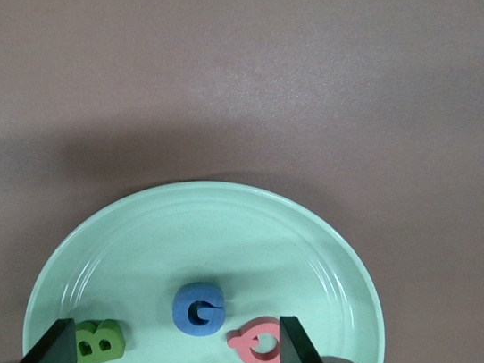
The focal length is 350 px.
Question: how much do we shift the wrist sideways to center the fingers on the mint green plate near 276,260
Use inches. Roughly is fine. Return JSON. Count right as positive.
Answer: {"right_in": 2}

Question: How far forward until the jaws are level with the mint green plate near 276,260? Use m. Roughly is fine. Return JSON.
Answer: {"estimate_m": 0.04}

